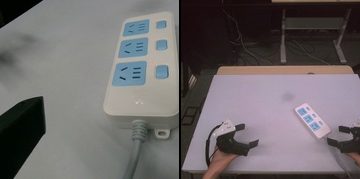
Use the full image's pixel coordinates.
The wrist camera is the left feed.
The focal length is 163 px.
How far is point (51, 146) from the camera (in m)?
0.184
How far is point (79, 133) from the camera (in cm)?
18.2
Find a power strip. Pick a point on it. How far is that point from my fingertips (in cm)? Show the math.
Where the fingertips would meet: at (118, 98), depth ≈ 11.2 cm
Power strip: at (143, 70), depth ≈ 16.9 cm
Forward = object depth - fingertip depth = 16.9 - 11.2 = 5.7 cm
Right of the fingertips ≈ 3.1 cm
Down from the fingertips ≈ -2.6 cm
Distance = √(forward² + right² + down²) = √(5.7² + 3.1² + (-2.6)²) = 7.0 cm
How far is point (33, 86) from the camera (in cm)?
26.4
